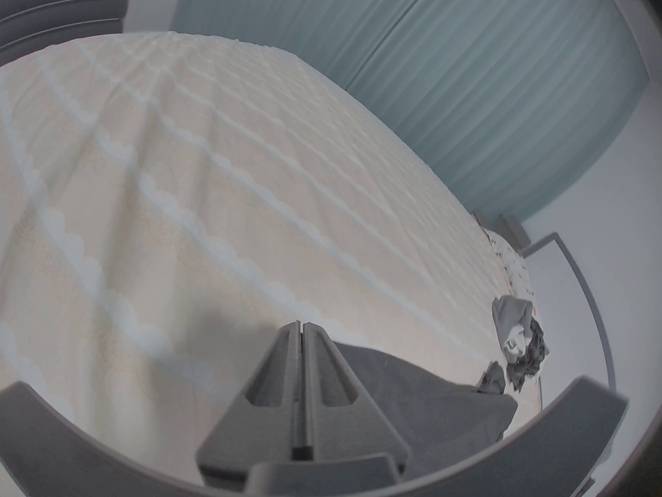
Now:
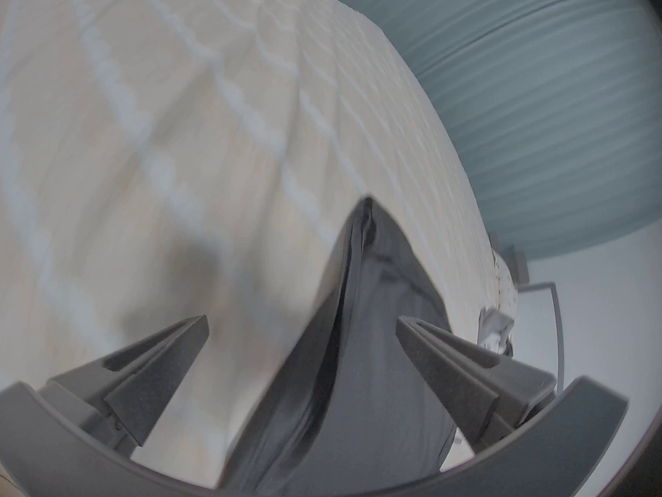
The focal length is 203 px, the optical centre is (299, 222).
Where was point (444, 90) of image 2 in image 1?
[380, 92]
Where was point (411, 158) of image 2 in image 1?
[343, 184]
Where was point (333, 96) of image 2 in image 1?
[200, 158]
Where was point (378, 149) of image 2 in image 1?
[281, 198]
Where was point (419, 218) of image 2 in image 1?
[368, 258]
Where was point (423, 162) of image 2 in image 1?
[364, 180]
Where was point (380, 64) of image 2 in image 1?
[291, 90]
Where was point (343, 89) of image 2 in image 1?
[221, 142]
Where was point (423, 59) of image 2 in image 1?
[350, 69]
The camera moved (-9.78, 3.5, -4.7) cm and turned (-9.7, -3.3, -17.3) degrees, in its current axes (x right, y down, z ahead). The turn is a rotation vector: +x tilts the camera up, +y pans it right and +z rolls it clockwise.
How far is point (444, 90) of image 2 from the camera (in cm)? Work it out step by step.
Same point in image 1: (380, 92)
Lens distortion: too large to triangulate
Depth ≈ 96.6 cm
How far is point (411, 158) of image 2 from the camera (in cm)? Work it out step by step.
Same point in image 1: (343, 184)
Lens distortion: too large to triangulate
Depth ≈ 32.6 cm
